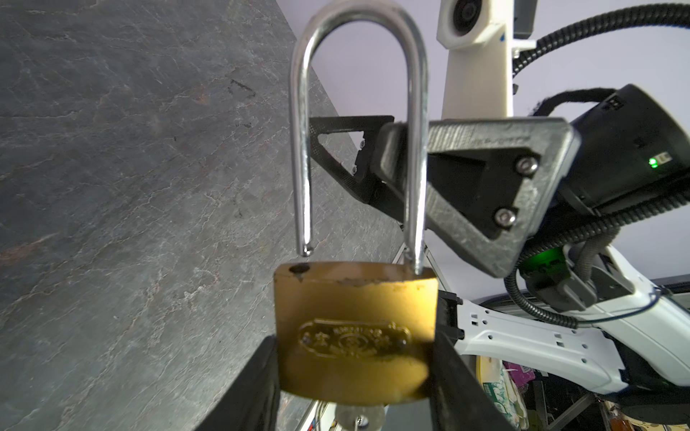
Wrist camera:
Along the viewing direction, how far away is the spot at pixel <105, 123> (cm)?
25.4 centimeters

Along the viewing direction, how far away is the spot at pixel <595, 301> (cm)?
19.0 centimeters

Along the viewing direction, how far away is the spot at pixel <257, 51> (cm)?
45.4 centimeters

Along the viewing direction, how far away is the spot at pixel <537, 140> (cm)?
9.2 centimeters

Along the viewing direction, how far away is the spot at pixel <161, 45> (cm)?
32.4 centimeters

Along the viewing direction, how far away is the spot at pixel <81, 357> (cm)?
19.4 centimeters

